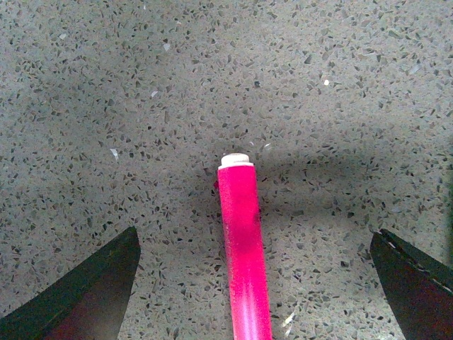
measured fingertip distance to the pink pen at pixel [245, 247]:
0.4in
